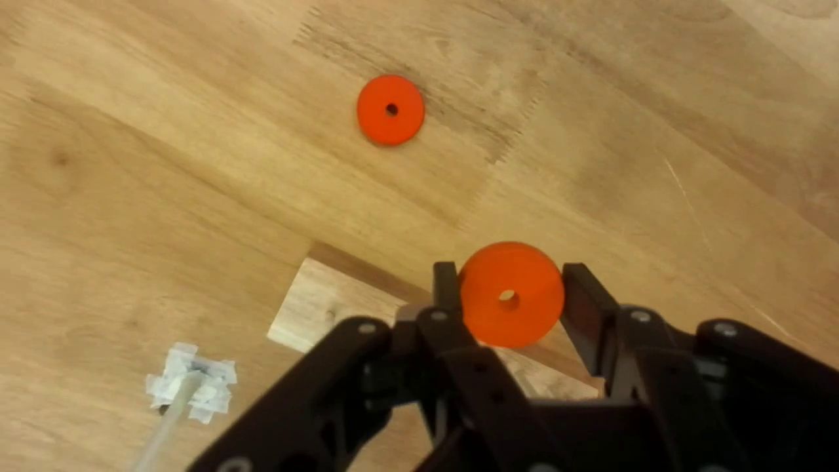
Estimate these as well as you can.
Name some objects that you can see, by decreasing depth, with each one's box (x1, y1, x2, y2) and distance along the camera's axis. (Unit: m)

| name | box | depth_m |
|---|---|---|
| wooden block | [267, 256, 598, 399] | 0.284 |
| white stick | [132, 371, 205, 472] | 0.282 |

